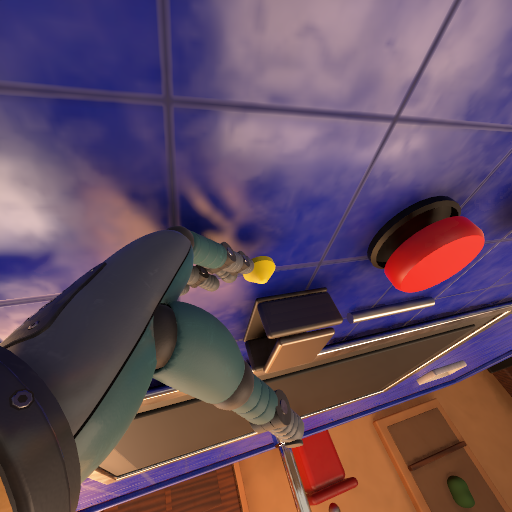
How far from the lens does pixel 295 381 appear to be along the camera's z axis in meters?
0.61

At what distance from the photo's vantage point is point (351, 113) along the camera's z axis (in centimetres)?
18.6

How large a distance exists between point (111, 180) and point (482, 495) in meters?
4.71

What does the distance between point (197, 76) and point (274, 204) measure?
108 millimetres

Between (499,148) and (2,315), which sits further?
(499,148)

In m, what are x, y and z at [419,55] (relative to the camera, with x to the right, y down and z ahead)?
(0.102, -0.125, 0.171)

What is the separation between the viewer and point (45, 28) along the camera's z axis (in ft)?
0.38

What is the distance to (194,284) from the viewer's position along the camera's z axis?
0.712 feet

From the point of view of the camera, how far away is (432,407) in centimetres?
362.1

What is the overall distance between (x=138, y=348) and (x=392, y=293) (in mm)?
451

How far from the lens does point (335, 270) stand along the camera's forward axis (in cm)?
33.8

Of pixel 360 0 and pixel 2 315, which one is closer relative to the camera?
pixel 360 0

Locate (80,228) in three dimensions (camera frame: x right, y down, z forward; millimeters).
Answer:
(-122, -19, 190)

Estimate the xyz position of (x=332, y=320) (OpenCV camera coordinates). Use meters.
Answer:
(0.091, 0.077, 0.326)

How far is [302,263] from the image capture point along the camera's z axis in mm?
305

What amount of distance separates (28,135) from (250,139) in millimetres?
120

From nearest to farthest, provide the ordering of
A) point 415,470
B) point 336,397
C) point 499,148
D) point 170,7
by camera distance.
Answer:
point 170,7
point 499,148
point 336,397
point 415,470

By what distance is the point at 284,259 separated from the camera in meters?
0.29

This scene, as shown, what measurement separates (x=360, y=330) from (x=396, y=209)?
1.088ft

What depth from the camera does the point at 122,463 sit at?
75.0 centimetres

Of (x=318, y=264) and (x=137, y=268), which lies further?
(x=318, y=264)

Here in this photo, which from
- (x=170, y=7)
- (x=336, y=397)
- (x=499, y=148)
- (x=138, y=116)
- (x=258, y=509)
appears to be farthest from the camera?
(x=258, y=509)
